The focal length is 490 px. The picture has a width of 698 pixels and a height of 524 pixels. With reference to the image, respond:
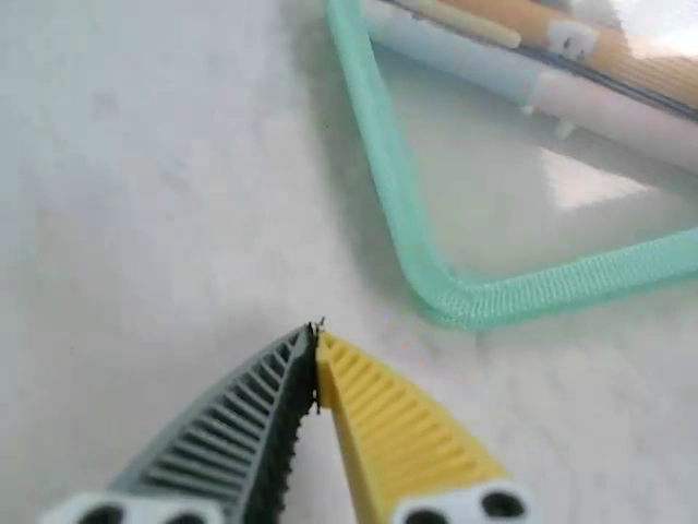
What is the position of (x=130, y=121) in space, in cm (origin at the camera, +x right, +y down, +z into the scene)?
(-7.9, -5.2, 17.8)

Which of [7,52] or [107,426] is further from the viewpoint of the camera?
[7,52]

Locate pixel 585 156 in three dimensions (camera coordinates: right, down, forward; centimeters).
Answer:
(7.4, -3.4, 15.5)

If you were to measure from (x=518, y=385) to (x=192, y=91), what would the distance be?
148mm

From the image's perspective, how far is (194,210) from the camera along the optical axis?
0.546 feet

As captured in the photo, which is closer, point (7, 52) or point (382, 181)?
point (382, 181)

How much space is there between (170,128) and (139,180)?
2.2 cm

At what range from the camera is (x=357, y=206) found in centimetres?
16.0

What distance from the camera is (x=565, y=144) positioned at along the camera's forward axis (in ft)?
0.52

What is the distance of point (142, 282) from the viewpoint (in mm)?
162

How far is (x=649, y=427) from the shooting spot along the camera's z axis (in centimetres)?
13.4

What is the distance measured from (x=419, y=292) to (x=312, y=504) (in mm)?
67

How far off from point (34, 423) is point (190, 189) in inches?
3.49

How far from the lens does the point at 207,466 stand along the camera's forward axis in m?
0.09

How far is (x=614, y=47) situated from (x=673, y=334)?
0.304 ft

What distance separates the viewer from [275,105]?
0.17 metres

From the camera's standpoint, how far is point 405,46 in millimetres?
171

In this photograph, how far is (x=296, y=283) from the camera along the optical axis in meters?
0.16

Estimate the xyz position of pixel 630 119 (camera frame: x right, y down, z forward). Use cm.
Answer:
(8.9, -4.6, 15.5)

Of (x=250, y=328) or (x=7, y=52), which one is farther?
(x=7, y=52)

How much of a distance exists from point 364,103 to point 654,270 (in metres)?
0.10
